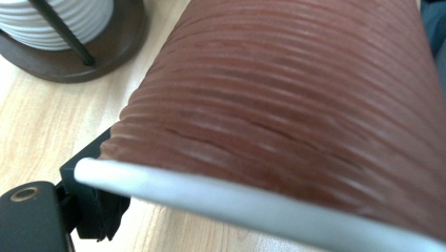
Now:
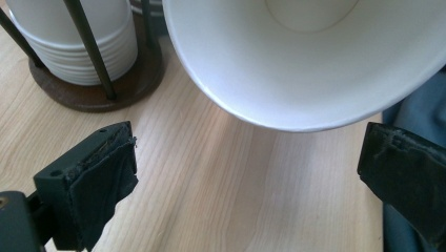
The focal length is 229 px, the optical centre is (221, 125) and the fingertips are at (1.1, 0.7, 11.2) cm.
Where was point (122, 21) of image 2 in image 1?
out of view
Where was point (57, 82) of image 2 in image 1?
[23, 49]
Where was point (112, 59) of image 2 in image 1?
[75, 15]
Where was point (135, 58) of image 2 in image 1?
[110, 8]
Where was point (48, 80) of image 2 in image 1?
[13, 48]
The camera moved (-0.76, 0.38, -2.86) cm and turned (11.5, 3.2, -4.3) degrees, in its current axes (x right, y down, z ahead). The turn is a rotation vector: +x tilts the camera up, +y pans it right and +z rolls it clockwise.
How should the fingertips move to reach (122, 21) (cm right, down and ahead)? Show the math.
In image 1: out of view, so can't triangulate
Depth: about 16.1 cm
Right of the camera: about -7.1 cm
Down from the camera: about -7.4 cm
Offset = (right, down, depth) - fingertips = (-7.1, -7.4, 16.1) - (1.1, 0.7, 11.2) = (-8.2, -8.1, 4.9) cm
Would closing now pinch that exact spot? no
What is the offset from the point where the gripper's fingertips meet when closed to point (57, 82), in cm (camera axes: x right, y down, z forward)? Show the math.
In image 1: (23, 49)
Lens distortion: small
Corrected for the turn = (23, 49) rotated by (-11.5, -3.2, 4.3) degrees = (15, 80)
Disparity in x = 15 - 57 = -42 px
Pixels from centre = 15 - 221 = -206 px
Depth = (focal length * move right - pixels from centre * move ahead) / disparity = (229 * (-0.76) - (-206) * (-2.86)) / (-42) = (-174.04 - 589.16) / (-42) = -763.2 / (-42) = 18.2 cm
Right of the camera: about -13.3 cm
Down from the camera: about -3.5 cm
Offset = (right, down, depth) - fingertips = (-13.3, -3.5, 18.2) - (1.1, 0.7, 11.2) = (-14.4, -4.2, 7.0) cm
Would closing now pinch that exact spot? no
